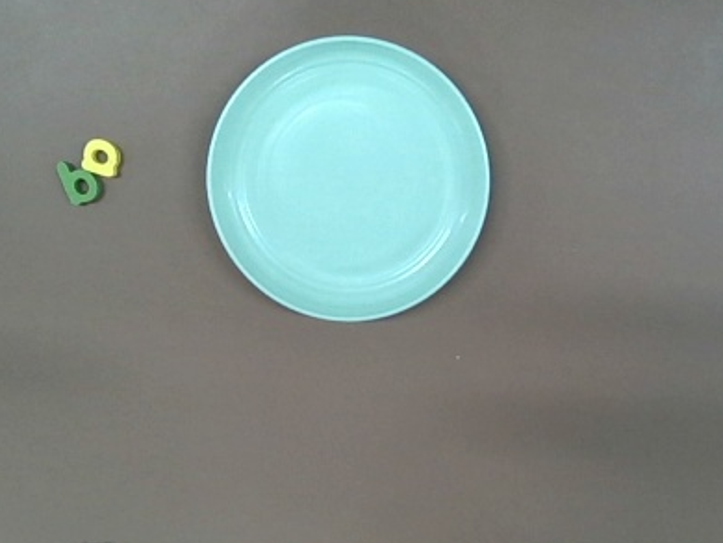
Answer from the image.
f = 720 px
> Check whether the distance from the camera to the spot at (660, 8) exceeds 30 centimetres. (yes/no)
yes
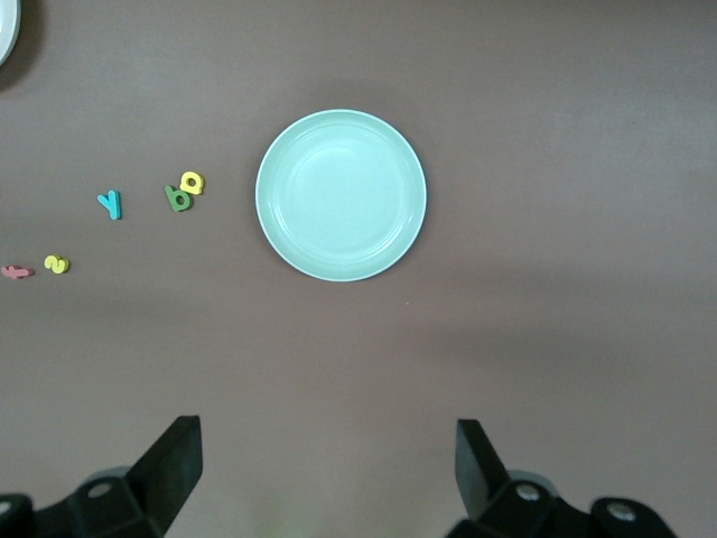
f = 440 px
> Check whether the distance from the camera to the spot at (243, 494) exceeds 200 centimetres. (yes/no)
no
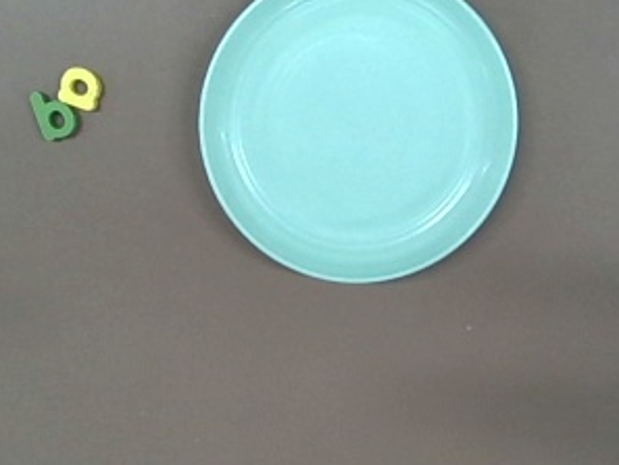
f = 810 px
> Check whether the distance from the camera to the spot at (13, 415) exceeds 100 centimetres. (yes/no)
no
